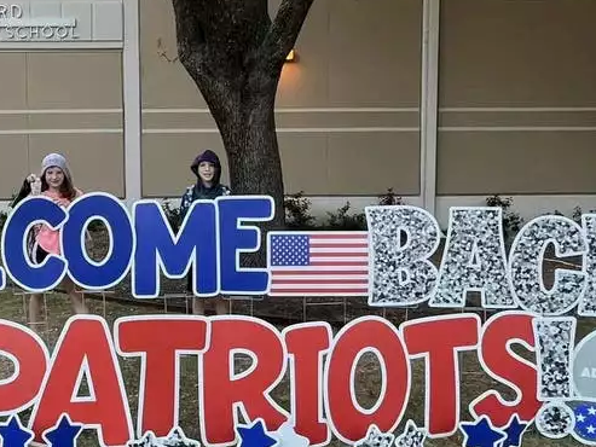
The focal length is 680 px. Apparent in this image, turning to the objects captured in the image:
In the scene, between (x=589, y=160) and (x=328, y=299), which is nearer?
(x=328, y=299)

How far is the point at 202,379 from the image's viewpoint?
11.6 ft

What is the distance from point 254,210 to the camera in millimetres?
3964

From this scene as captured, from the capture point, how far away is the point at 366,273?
4.22m

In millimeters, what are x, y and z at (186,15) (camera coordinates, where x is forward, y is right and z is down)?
(5705, -970, -1801)

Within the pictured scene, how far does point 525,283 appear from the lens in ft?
13.7

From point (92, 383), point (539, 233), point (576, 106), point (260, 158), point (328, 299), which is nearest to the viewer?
point (92, 383)

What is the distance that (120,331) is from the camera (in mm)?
3440

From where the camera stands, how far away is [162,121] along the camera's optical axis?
11128 millimetres

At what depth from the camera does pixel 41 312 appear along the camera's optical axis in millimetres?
4776

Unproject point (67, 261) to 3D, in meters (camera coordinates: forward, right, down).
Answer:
(3.77, -1.32, 0.22)

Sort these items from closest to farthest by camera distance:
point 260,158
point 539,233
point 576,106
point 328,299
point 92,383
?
point 92,383, point 539,233, point 260,158, point 328,299, point 576,106

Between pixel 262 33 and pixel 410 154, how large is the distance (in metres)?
6.55

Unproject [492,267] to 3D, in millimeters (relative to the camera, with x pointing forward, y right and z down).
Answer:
(4211, 1067, 235)

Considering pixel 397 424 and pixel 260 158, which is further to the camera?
pixel 260 158

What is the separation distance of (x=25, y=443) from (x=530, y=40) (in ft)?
36.2

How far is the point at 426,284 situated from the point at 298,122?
25.1ft

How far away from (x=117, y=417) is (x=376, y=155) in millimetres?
9042

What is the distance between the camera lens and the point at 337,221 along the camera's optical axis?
38.6 feet

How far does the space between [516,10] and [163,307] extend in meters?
8.62

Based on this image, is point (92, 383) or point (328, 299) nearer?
point (92, 383)

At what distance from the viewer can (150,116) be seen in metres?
11.1

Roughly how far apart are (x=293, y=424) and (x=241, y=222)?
1.16 metres
